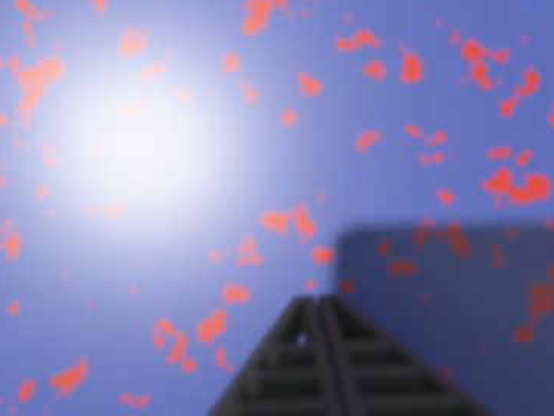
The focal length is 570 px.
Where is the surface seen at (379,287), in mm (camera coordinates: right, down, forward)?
(19, 15, 108)

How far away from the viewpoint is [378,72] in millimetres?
109

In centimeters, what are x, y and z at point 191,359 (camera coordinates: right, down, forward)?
(-1.6, 2.9, 10.9)

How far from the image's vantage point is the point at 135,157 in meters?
0.111

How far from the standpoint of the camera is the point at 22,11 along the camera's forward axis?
0.369 ft

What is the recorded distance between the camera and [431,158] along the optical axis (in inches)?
4.24

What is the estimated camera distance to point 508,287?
107 millimetres

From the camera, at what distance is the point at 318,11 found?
0.109m

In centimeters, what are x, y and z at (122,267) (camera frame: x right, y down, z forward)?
(-3.0, 1.2, 11.0)

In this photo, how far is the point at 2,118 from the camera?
0.368 feet

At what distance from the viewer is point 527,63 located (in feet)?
0.352

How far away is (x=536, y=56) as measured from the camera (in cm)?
10.7
